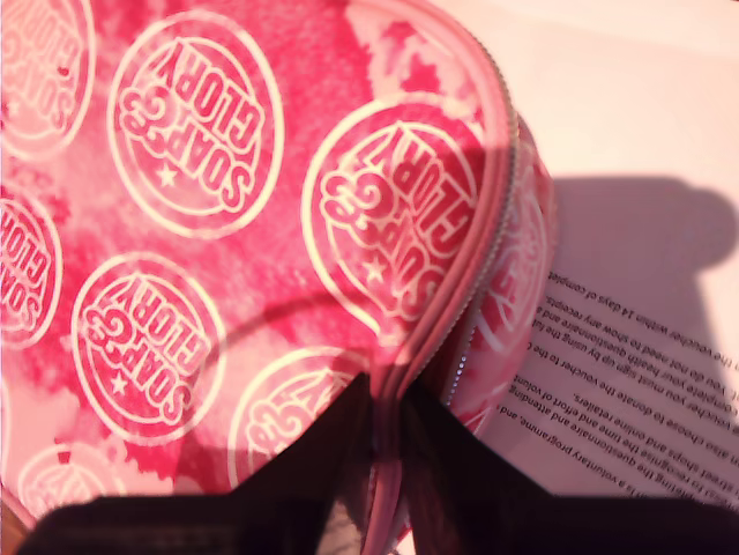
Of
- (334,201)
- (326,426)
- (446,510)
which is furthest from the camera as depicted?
(334,201)

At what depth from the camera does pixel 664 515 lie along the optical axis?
55 millimetres

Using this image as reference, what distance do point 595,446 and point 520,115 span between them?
0.389 ft

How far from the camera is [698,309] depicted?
16.6 cm

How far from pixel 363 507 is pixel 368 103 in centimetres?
9.2

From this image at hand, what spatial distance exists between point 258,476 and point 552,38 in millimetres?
174

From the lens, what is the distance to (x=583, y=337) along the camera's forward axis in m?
0.179

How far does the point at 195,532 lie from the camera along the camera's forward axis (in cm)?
5.3

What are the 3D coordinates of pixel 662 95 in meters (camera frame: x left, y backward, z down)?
(-0.093, -0.171, -0.060)

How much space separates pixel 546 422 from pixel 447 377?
0.087 meters

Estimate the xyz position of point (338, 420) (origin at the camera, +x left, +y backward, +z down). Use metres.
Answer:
(0.008, -0.103, 0.027)

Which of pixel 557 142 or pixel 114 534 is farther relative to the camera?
pixel 557 142

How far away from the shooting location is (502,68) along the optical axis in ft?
0.630

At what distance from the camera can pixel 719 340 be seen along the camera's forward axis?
164mm

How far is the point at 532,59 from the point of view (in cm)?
18.7

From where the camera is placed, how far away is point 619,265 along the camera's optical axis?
0.175 m

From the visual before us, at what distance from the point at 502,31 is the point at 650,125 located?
63 mm

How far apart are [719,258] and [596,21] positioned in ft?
0.292

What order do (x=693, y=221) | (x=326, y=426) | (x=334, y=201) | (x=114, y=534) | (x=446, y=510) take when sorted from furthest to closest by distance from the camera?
(x=693, y=221) → (x=334, y=201) → (x=326, y=426) → (x=446, y=510) → (x=114, y=534)

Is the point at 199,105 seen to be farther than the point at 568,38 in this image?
No

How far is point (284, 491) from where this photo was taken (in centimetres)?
7.8

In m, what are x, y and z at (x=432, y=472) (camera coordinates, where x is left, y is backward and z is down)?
(-0.009, -0.088, 0.032)
